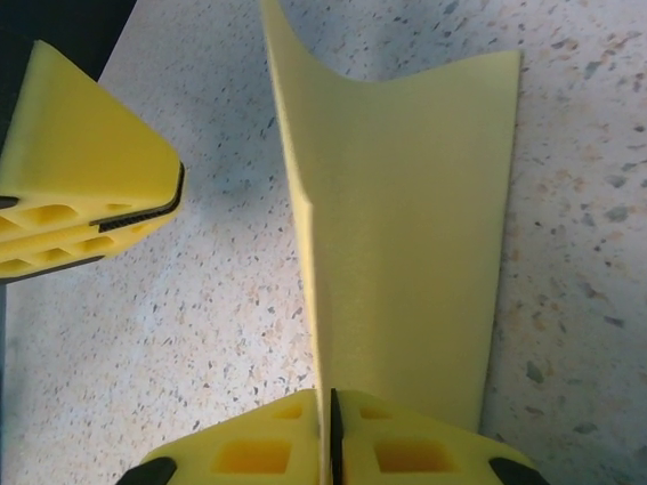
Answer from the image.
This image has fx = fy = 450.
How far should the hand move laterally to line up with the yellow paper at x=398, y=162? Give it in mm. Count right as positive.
19
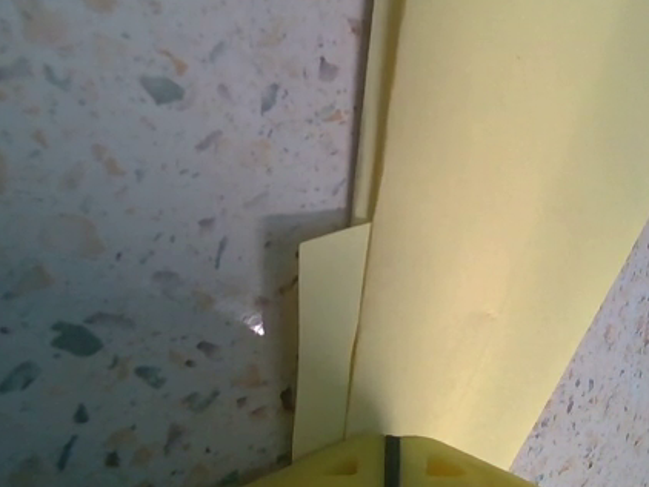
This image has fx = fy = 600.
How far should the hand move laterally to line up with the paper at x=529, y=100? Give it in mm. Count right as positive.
23
